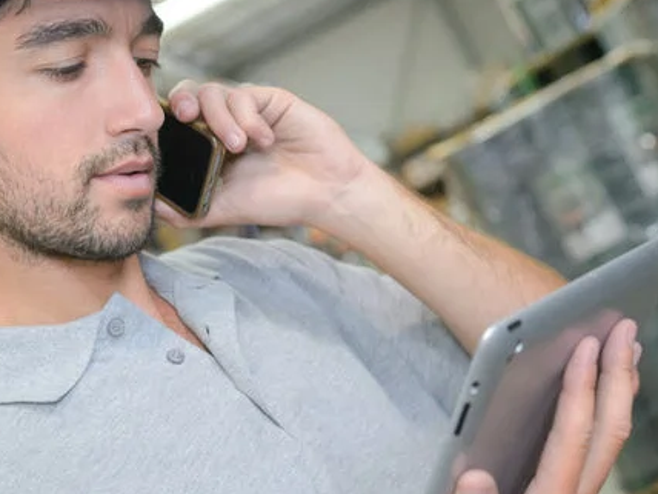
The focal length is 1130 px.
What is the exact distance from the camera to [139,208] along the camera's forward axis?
1414 millimetres

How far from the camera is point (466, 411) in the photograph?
99 cm

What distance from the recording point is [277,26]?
16.0 metres

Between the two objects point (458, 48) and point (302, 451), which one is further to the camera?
point (458, 48)

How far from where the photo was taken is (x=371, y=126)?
17060mm

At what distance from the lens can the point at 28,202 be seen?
4.54 feet

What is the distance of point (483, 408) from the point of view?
1.01 m

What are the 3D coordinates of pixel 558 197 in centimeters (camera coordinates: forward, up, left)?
(461, 20, -94)

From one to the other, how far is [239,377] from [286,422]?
0.08 metres

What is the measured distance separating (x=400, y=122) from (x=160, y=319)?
15634 mm

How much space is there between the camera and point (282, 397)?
138cm

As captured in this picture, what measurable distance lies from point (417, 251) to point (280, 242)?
252 millimetres

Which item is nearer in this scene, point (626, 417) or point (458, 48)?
point (626, 417)

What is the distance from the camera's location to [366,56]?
17.1 metres

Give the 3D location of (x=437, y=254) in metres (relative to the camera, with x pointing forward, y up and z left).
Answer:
(1.61, -0.01, -0.15)

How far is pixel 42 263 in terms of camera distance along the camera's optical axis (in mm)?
1441

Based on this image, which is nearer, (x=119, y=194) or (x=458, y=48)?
(x=119, y=194)

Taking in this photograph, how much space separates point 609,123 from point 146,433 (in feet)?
11.9

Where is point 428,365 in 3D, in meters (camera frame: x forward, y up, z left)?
(1.62, -0.17, -0.14)

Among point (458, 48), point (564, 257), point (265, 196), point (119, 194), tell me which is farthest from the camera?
point (458, 48)

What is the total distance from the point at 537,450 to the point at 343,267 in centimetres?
54

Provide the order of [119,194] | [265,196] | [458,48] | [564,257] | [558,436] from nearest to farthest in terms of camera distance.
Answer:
[558,436] → [119,194] → [265,196] → [564,257] → [458,48]

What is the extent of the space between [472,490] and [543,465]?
0.64ft
